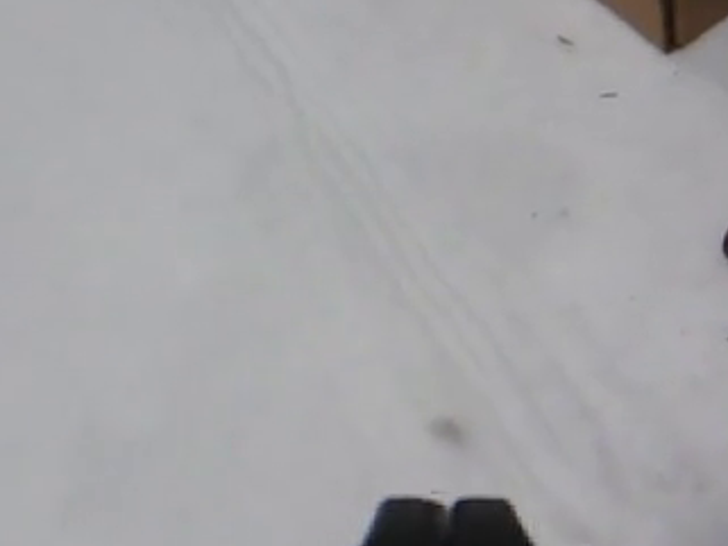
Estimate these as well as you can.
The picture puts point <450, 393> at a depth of 258 millimeters.
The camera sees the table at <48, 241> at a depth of 317 millimeters.
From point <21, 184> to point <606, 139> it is 168 millimeters.
